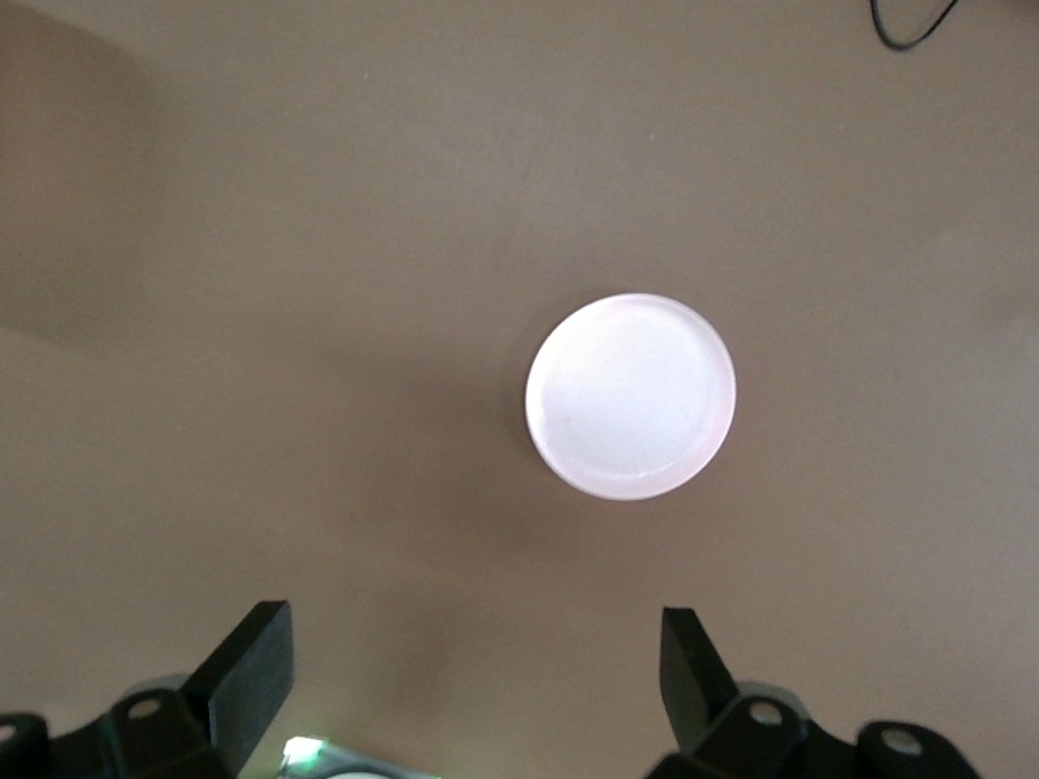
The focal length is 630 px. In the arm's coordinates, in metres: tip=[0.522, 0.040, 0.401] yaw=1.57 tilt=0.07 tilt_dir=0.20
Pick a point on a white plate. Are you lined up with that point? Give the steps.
White plate: pixel (633, 380)
Going straight down, the gripper lands at: (500, 373)
Gap right in the image ≈ 0.119 m
Gap up in the image ≈ -0.008 m
Image right, in the arm's axes = (cos(yaw), sin(yaw)) = (cos(1.57), sin(1.57)) = (0.001, 1.000)
Image up, in the arm's axes = (-sin(yaw), cos(yaw)) = (-1.000, 0.001)
Move = gap right × image right + gap up × image up = 0.119 × (0.001, 1.000) + (-0.008) × (-1.000, 0.001) = (0.008, 0.119) m
Goal = tip + move = (0.522, 0.040) + (0.008, 0.119) = (0.530, 0.159) m
Length of the move = √(0.008² + 0.119²) = 0.119 m
Lined up (within 0.02 m)? 0.119 ≥ 0.02, so no
